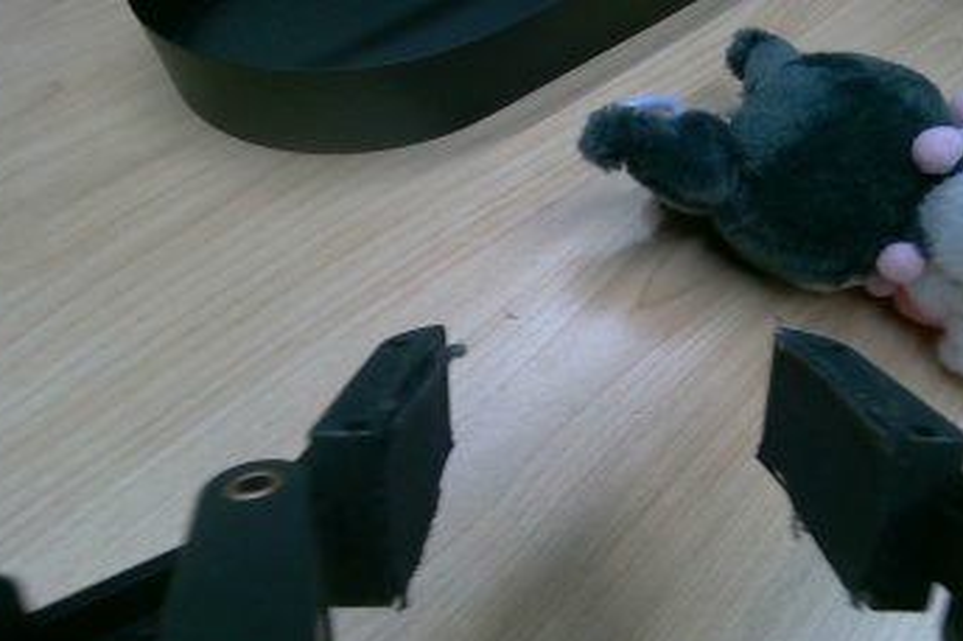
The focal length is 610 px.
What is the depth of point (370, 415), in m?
0.07
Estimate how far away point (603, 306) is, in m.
0.17
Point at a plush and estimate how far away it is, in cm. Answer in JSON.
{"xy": [866, 186], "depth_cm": 14.1}
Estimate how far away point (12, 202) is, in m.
0.19
